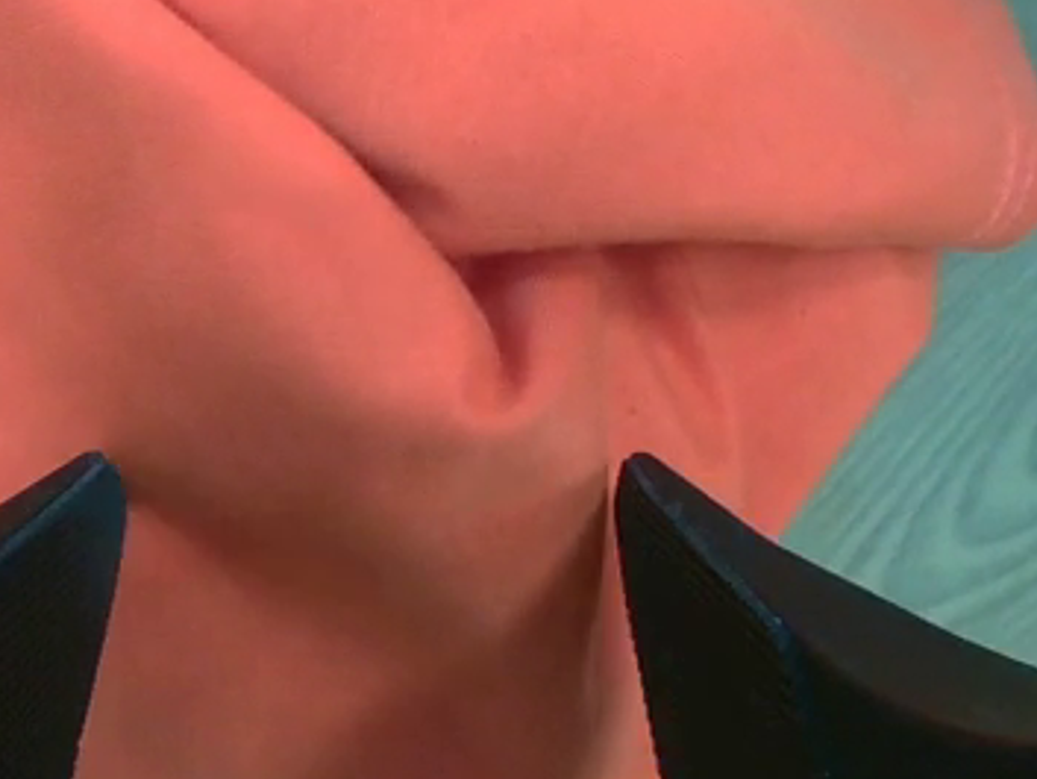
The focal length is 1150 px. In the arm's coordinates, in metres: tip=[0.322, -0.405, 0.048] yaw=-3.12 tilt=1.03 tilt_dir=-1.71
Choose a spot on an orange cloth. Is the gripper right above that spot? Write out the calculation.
Orange cloth: at (365, 74)
Going straight down, the gripper lands at: (361, 482)
Gap right in the image ≈ -0.006 m
Gap up in the image ≈ 0.043 m
Image right, in the arm's axes = (cos(yaw), sin(yaw)) = (cos(-3.12), sin(-3.12)) = (-1.000, -0.022)
Image up, in the arm's axes = (-sin(yaw), cos(yaw)) = (0.022, -1.000)
Move = gap right × image right + gap up × image up = -0.006 × (-1.000, -0.022) + 0.043 × (0.022, -1.000) = (0.007, -0.043) m
Target = tip + move = (0.322, -0.405) + (0.007, -0.043) = (0.329, -0.448) m
Length of the move = √(0.007² + (-0.043)²) = 0.044 m
Lined up (within 0.02 m)? 0.044 ≥ 0.02, so no
